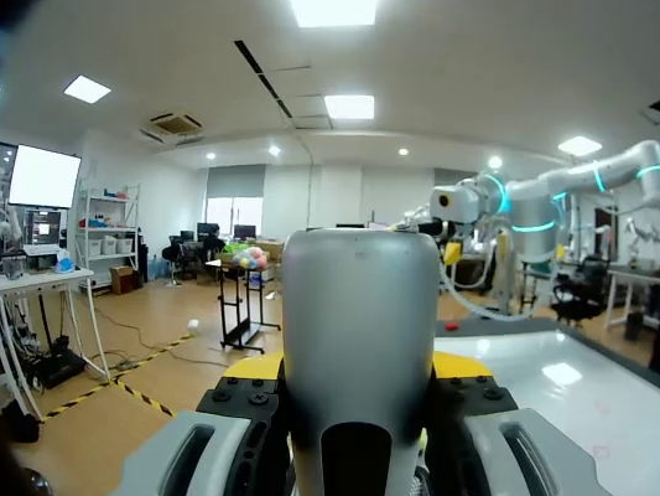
Q: What distance separates point x=188, y=288 from the camera?
1) 19.9 ft 2) 13.0 ft
A: 2) 13.0 ft
Q: What distance separates point x=510, y=329 from the camera?
1) 3.6 ft 2) 1.9 ft 3) 1.0 ft 4) 6.9 ft
A: 2) 1.9 ft
Q: What distance separates point x=460, y=77 from the camera?
1) 19.0 ft 2) 6.6 ft 3) 11.2 ft
A: 2) 6.6 ft
Q: What distance separates point x=497, y=298 from the camera?
1) 4.5 ft 2) 6.5 ft
A: 2) 6.5 ft
Q: What distance separates point x=581, y=231 from the camera?
1) 23.2 ft 2) 15.8 ft 3) 34.2 ft 4) 10.7 ft
A: 4) 10.7 ft
Q: What distance separates point x=264, y=130 from the camera?
1) 27.7 ft 2) 12.7 ft
A: 2) 12.7 ft
Q: Quick sanity check: point x=431, y=257 more than 0.18 ft out from the camera?
1) Yes 2) No
A: 1) Yes
